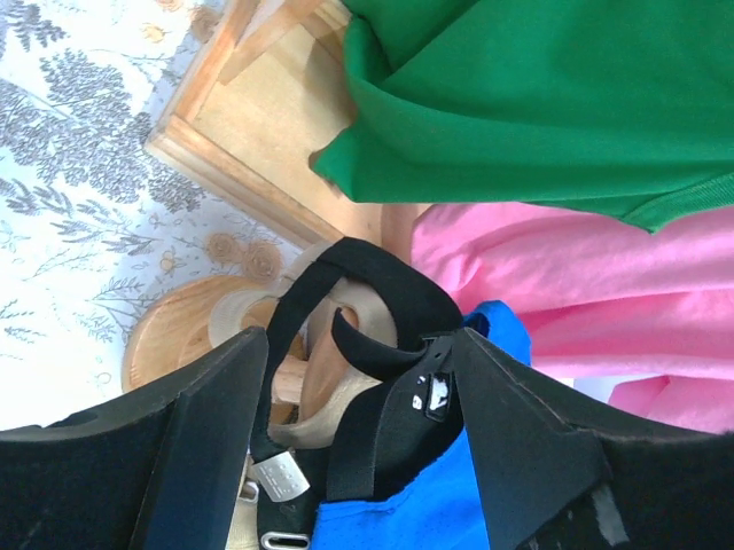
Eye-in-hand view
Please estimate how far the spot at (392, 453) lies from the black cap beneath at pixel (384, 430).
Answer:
1.1 cm
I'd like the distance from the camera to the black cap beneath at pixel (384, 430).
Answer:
19.2 cm
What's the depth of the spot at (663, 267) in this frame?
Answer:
37.4 cm
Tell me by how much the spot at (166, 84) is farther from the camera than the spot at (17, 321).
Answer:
8.0 cm
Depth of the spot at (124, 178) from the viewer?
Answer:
34.4 cm
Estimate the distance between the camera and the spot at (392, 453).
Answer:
19.3 cm
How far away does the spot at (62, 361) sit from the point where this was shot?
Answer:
30.8 cm
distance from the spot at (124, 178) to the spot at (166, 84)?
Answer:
9.3 cm
